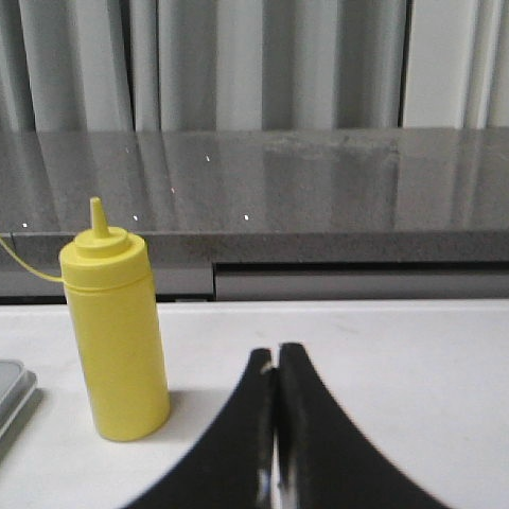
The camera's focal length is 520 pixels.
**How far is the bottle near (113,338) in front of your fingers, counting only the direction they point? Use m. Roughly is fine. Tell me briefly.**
Roughly 0.24m ahead of the tips.

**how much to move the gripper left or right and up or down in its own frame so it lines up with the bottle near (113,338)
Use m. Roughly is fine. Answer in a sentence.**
It's 0.12m to the left and 0.13m down.

